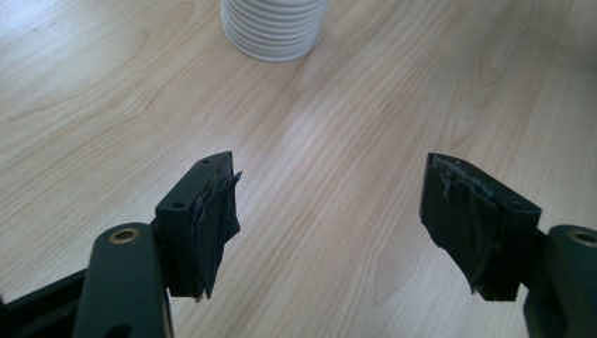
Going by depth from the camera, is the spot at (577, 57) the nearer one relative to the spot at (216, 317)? No
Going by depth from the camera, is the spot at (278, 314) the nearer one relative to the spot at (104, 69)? Yes
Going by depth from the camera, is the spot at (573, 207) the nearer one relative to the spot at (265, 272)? No
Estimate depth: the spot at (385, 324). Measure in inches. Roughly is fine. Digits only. 7
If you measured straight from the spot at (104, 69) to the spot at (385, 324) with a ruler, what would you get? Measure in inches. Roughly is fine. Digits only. 9
